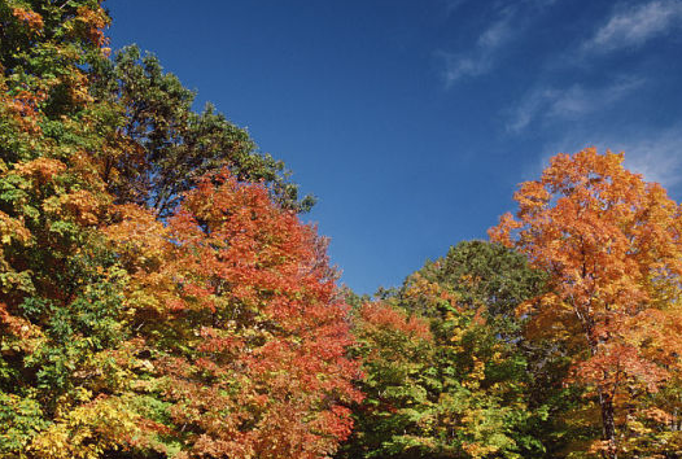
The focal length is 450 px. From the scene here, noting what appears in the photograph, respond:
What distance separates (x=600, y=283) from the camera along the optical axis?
17.8 metres

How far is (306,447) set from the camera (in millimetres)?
14648

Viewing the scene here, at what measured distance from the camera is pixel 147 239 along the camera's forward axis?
1553 centimetres

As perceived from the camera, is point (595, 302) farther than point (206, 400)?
Yes

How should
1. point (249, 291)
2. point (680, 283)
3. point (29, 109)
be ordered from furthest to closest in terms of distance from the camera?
point (680, 283)
point (249, 291)
point (29, 109)

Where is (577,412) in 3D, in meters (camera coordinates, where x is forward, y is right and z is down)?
(19.29, 10.28, 8.00)

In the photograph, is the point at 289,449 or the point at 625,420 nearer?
the point at 289,449

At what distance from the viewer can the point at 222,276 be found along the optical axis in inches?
650

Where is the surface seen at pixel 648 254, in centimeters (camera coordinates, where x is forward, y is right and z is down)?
(1845, 1262, 106)

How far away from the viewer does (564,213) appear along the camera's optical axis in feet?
61.3

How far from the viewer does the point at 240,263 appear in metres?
17.1

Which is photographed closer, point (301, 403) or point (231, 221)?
point (301, 403)

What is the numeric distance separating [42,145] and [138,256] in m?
4.95

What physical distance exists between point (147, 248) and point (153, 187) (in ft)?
27.6

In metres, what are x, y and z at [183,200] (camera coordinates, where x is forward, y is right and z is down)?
(23.14, -8.22, -1.50)

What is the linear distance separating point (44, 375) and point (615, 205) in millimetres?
20246

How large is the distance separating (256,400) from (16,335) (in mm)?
6687

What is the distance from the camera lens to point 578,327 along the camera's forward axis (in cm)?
1931

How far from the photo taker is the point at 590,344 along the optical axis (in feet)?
58.8

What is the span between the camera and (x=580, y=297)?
17.9 meters

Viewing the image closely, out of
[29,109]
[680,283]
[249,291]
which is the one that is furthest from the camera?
[680,283]

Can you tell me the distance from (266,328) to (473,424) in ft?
30.3

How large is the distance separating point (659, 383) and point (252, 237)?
17.1 meters
